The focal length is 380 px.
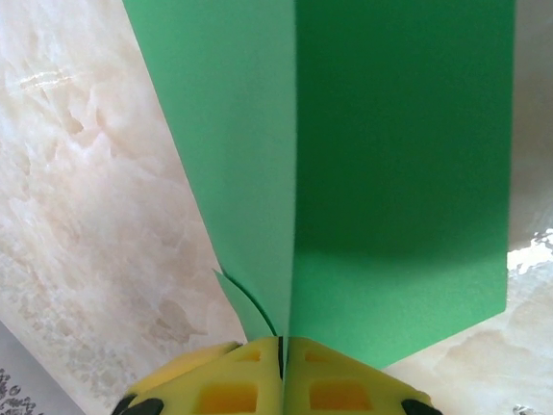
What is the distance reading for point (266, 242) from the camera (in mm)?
122

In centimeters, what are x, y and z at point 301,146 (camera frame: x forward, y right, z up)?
(9.5, 0.6, 1.5)

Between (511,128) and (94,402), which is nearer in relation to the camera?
(511,128)

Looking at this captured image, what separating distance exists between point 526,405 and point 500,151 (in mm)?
75

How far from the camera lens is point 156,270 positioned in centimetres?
18.4

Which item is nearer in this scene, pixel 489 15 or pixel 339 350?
pixel 489 15

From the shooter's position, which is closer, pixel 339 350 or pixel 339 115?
pixel 339 115

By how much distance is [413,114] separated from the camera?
0.255ft

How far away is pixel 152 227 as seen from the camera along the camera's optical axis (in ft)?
0.539

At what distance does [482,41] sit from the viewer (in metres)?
0.066

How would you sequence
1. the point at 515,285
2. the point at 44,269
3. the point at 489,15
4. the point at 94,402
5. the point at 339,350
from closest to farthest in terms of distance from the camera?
the point at 489,15
the point at 515,285
the point at 339,350
the point at 44,269
the point at 94,402

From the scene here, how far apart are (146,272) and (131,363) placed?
0.144 m

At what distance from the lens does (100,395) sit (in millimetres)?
436

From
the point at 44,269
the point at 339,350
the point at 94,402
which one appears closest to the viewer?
the point at 339,350

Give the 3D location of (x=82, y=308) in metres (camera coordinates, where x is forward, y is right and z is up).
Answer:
(0.290, -0.149, -0.078)

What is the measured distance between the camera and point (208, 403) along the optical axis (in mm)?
71

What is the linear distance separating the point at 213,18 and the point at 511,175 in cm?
7.6

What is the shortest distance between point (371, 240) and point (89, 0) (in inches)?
4.28

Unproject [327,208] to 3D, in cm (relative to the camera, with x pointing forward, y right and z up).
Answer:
(10.0, 1.4, 0.0)

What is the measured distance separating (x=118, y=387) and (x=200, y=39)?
0.367 meters

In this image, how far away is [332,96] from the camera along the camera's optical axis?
0.278 ft

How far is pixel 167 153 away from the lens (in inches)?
5.18

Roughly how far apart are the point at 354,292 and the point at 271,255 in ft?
0.096
